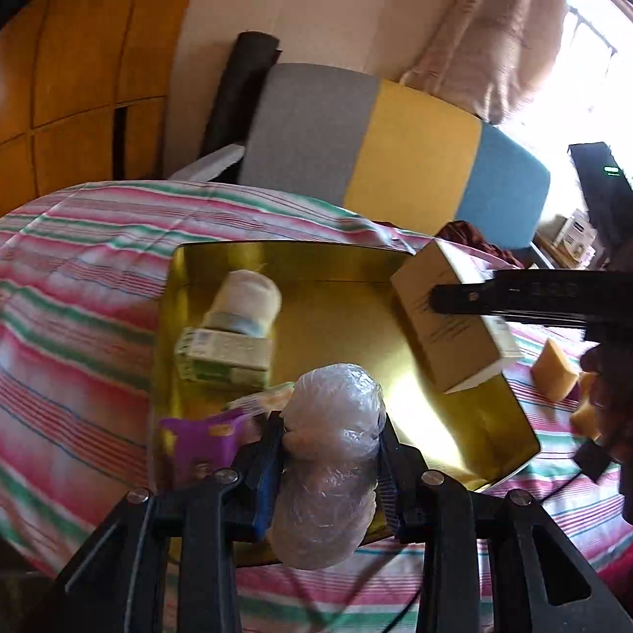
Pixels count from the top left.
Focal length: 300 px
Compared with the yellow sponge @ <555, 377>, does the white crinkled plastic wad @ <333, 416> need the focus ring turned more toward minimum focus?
Yes
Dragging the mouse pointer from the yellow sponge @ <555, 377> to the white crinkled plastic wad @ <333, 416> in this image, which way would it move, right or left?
Left
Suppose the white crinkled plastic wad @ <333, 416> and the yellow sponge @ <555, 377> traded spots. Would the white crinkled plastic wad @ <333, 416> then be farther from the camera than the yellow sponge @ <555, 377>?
Yes
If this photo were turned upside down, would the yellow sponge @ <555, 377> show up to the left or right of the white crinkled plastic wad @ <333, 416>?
Left
